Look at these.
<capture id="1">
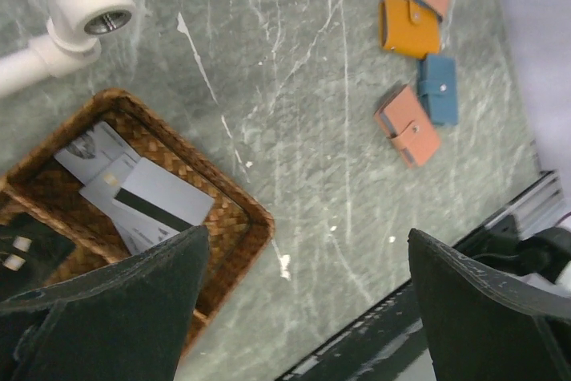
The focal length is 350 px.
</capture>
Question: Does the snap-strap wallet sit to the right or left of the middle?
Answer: Right

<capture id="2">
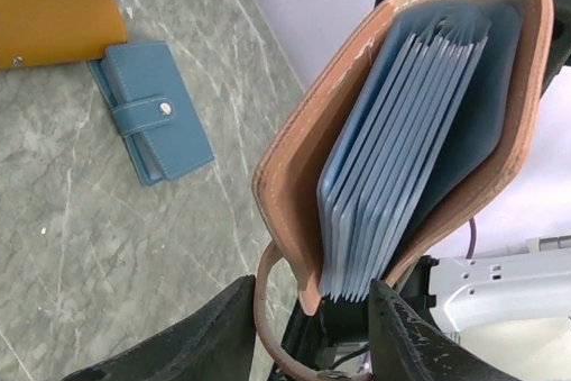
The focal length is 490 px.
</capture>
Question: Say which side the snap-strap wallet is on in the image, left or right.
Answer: Left

